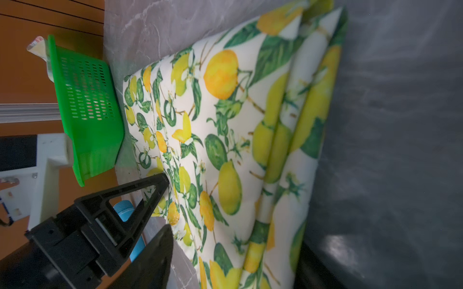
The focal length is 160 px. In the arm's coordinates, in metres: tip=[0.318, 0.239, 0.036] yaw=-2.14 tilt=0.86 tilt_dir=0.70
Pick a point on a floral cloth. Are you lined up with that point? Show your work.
Floral cloth: pixel (227, 106)
Where the gripper would land if lowered vertically: (227, 233)
Gap right in the image ~ 0.005 m
Gap up in the image ~ 0.068 m
Image right, in the arm's axes = (cos(yaw), sin(yaw)) = (cos(-2.14), sin(-2.14)) = (-0.539, -0.842)
Image up, in the arm's axes = (-sin(yaw), cos(yaw)) = (0.842, -0.539)
Move = gap right * image right + gap up * image up = 0.005 * (-0.539, -0.842) + 0.068 * (0.842, -0.539) = (0.055, -0.041) m
Goal = tip + move = (0.318, 0.239) + (0.055, -0.041) = (0.373, 0.198) m
Length of the move = sqrt(0.055**2 + (-0.041)**2) = 0.069 m
Lined up (within 0.02 m)? 0.069 >= 0.02, so no
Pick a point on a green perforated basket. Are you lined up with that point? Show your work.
Green perforated basket: pixel (87, 100)
Where the gripper would land if lowered vertically: (227, 233)
Gap right in the image ~ -0.387 m
Gap up in the image ~ 0.066 m
Image right, in the arm's axes = (cos(yaw), sin(yaw)) = (cos(-2.14), sin(-2.14)) = (-0.539, -0.842)
Image up, in the arm's axes = (-sin(yaw), cos(yaw)) = (0.842, -0.539)
Move = gap right * image right + gap up * image up = -0.387 * (-0.539, -0.842) + 0.066 * (0.842, -0.539) = (0.264, 0.290) m
Goal = tip + move = (0.318, 0.239) + (0.264, 0.290) = (0.582, 0.529) m
Length of the move = sqrt(0.264**2 + 0.290**2) = 0.392 m
Lined up (within 0.02 m)? 0.392 >= 0.02, so no
